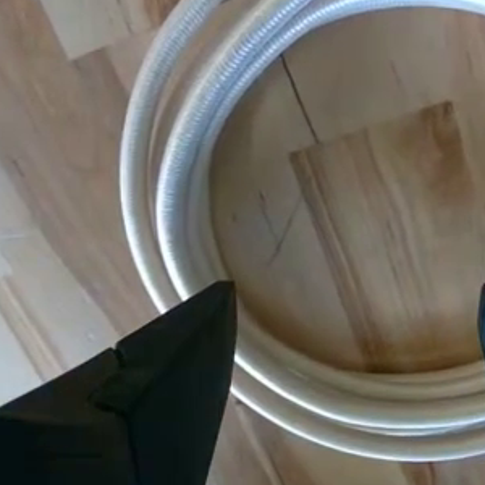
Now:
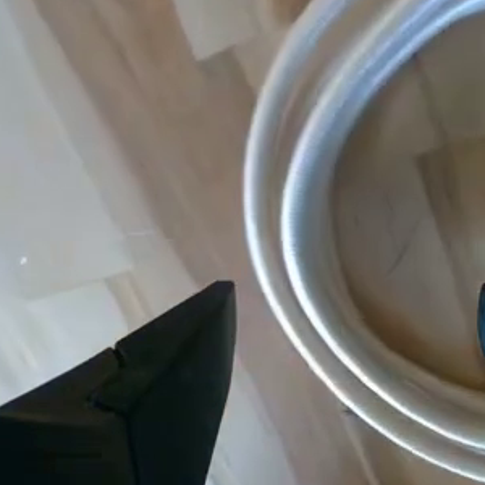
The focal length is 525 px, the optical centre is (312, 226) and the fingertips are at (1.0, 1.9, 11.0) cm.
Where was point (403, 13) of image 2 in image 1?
[266, 17]
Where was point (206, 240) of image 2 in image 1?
[87, 239]
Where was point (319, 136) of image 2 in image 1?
[191, 135]
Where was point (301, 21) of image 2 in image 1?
[169, 23]
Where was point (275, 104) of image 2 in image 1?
[147, 103]
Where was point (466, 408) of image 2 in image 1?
[349, 390]
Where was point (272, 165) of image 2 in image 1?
[147, 164]
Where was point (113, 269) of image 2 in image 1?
out of view
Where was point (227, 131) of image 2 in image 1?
[103, 129]
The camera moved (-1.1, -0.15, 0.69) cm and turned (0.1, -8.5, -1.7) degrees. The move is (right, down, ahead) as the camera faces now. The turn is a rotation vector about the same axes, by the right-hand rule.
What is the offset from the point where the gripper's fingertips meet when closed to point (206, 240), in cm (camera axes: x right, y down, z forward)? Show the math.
Match in image 1: (87, 239)
Lens distortion: small
Without the rotation = (87, 239) rotated by (-0.1, 8.5, 1.7) degrees = (174, 234)
Parallax in x = 174 - 206 = -32 px
Pixels from centre = 174 - 312 = -138 px
Depth = (focal length * move right - pixels from centre * move ahead) / parallax = (525 * (-1.1) - (-138) * 0.69) / (-32) = (-577.5 - (-95.22)) / (-32) = -482.28 / (-32) = 15.1 cm
Right of the camera = (x - centre x) * depth / focal length = (206 - 312) * 15.1 / 525 = -3.0 cm
Down from the camera = (y - centre y) * depth / focal length = (240 - 226) * 15.1 / 525 = 0.4 cm
From the fingertips = (right, down, depth) - fingertips = (-3.0, 0.4, 15.1) - (1.0, 1.9, 11.0) = (-4.0, -1.5, 4.1) cm
Would the fingertips close on that exact spot? no
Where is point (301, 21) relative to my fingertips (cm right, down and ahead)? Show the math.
Match in image 1: (169, 23)
Lens distortion: small
Without the rotation = (169, 23) rotated by (-0.1, 8.5, 1.7) degrees = (256, 27)
Parallax in x = 256 - 301 = -45 px
Pixels from centre = 256 - 312 = -56 px
Depth = (focal length * move right - pixels from centre * move ahead) / parallax = (525 * (-1.1) - (-56) * 0.69) / (-45) = (-577.5 - (-38.64)) / (-45) = -538.86 / (-45) = 12.0 cm
Right of the camera = (x - centre x) * depth / focal length = (301 - 312) * 12.0 / 525 = -0.3 cm
Down from the camera = (y - centre y) * depth / focal length = (21 - 226) * 12.0 / 525 = -4.7 cm
From the fingertips = (right, down, depth) - fingertips = (-0.3, -4.7, 12.0) - (1.0, 1.9, 11.0) = (-1.3, -6.6, 1.0) cm
Would the fingertips close on that exact spot? no
